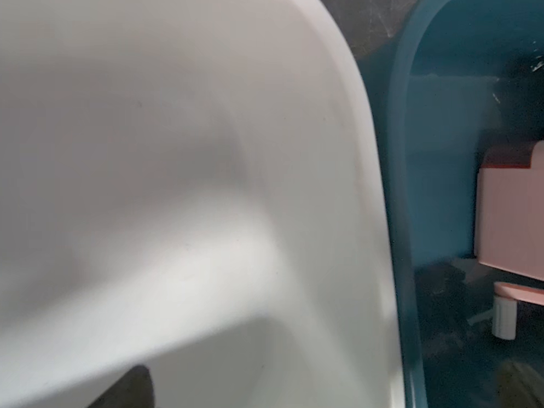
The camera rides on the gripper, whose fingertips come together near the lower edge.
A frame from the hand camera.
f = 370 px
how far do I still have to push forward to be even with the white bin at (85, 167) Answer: In the gripper's forward direction, the gap from the tips to the white bin measures 45 mm.
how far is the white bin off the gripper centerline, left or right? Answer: The left/right gap between the gripper fingers and the white bin measures 76 mm to the left.
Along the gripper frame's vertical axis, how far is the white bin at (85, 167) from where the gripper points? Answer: The TCP, moving up or down in gripper coordinates to center on the white bin at (85, 167), needs to go 38 mm up.
